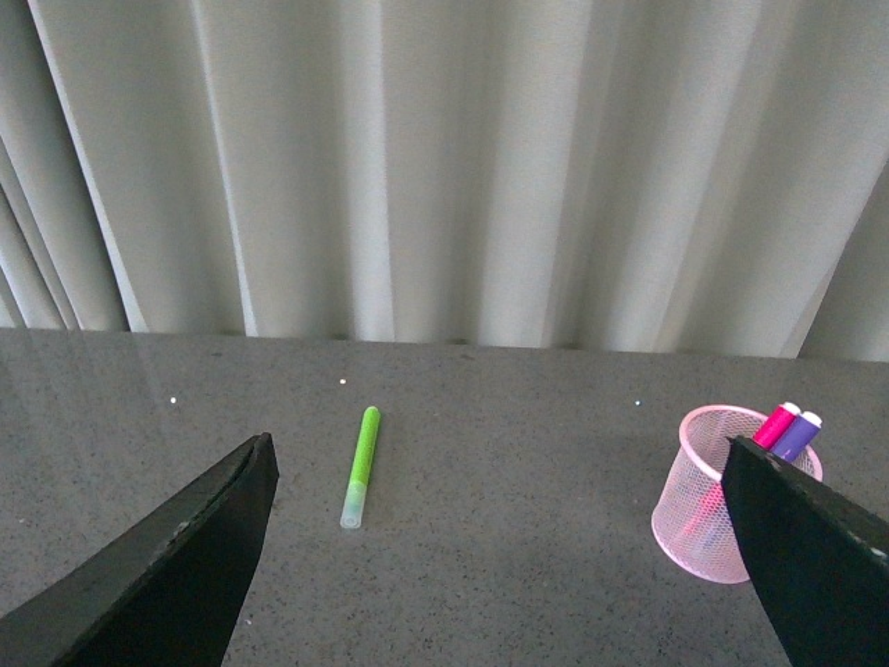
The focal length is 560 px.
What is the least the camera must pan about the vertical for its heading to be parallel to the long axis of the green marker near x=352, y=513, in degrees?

0 deg

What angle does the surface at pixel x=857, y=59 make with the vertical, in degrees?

2 deg

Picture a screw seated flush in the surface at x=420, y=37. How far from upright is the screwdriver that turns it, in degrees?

87 deg

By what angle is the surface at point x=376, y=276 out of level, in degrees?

85 deg

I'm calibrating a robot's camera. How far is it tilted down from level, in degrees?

31 deg

